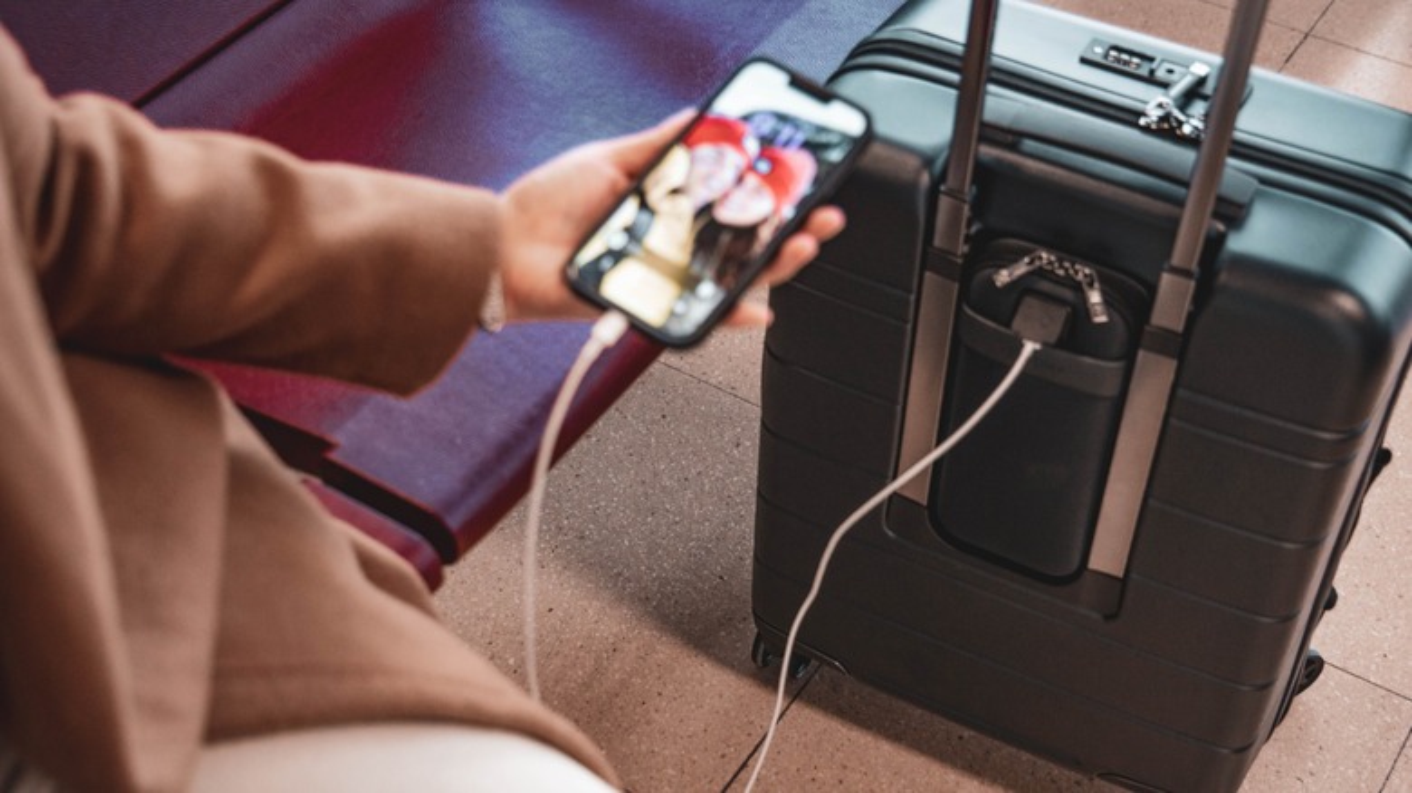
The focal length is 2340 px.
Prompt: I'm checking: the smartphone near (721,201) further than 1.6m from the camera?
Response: No

